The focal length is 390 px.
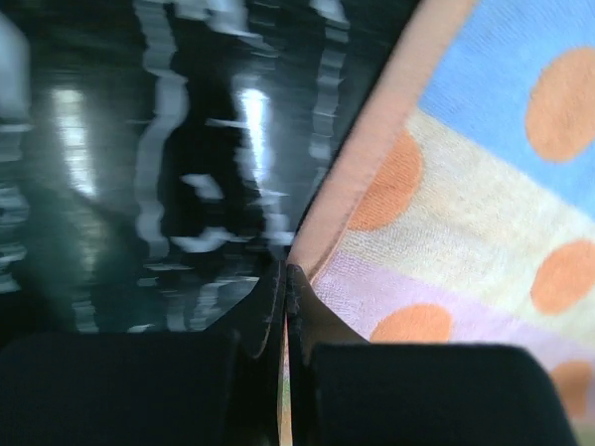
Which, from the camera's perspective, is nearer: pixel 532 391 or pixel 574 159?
pixel 532 391

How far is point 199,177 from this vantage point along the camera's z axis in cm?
12.8

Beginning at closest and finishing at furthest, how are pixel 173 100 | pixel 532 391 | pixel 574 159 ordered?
pixel 532 391
pixel 173 100
pixel 574 159

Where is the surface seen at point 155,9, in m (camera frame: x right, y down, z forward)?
(-0.039, -0.059, 0.105)

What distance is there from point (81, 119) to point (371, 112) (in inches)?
3.55

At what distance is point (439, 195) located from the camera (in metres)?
0.152

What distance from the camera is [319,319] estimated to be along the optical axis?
91mm

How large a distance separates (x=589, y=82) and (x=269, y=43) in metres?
0.125

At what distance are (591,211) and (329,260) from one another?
0.427 feet

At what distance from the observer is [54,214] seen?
11.9 centimetres

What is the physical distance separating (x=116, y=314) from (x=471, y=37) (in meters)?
0.157

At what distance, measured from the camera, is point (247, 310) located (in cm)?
9.6

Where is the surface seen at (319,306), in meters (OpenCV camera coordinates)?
(0.006, 0.022, 0.100)

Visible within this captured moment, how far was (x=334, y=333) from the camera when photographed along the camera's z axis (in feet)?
0.272

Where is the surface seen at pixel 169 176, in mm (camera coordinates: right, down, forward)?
(-42, -15, 125)

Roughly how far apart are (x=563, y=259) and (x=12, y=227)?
0.231m

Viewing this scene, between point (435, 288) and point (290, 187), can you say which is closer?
point (290, 187)

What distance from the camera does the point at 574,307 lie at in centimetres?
21.0

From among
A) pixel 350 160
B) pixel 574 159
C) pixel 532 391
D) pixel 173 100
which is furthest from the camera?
pixel 574 159

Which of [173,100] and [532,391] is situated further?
[173,100]

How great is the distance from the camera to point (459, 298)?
180 millimetres

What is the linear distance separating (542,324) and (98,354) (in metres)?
0.233

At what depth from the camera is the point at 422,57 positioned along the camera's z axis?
127 millimetres
